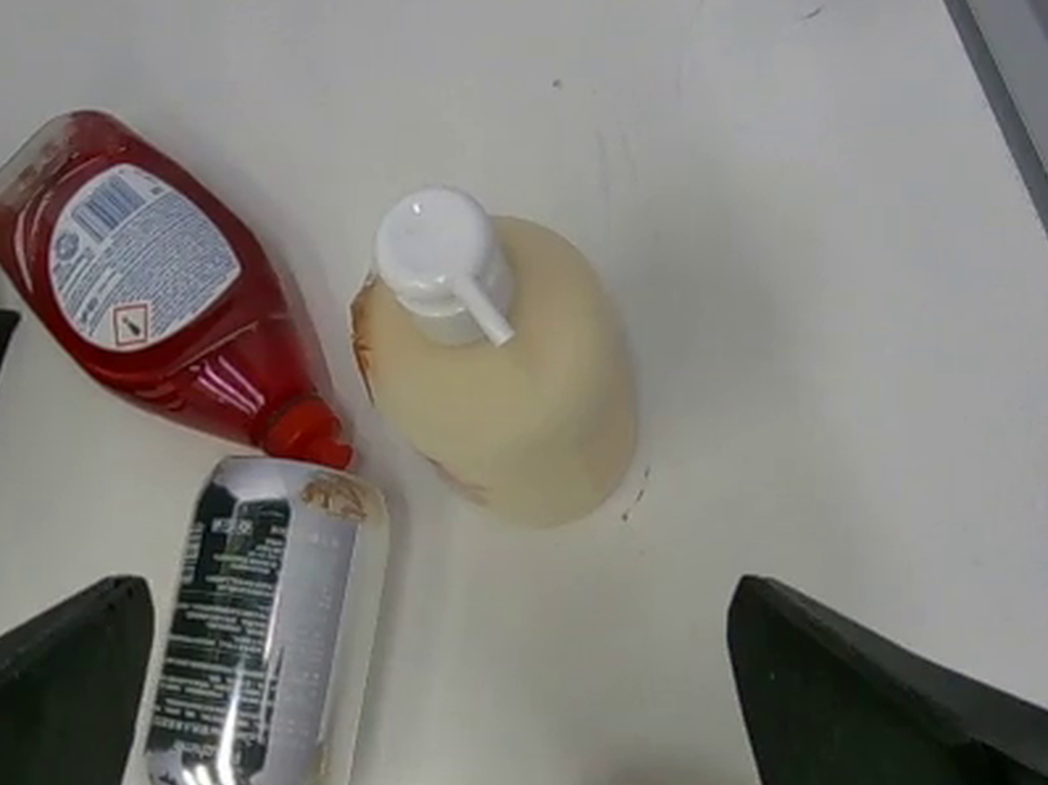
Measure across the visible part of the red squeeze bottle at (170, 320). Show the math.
Real size ≈ 8.7 cm
Endpoints: (105, 386), (254, 237)
Size in the image = √((254 − 105)² + (386 − 237)²) = 211 px
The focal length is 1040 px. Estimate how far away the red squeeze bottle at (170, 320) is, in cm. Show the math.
Distance = focal length × real size / size in the image = 1040 × 8.7 / 211 = 42.9 cm
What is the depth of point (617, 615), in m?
0.383
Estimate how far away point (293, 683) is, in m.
0.345
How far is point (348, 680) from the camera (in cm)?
36.0
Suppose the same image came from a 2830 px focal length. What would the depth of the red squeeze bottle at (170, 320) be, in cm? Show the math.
Distance = focal length × real size / size in the image = 2830 × 8.7 / 211 = 116.7 cm
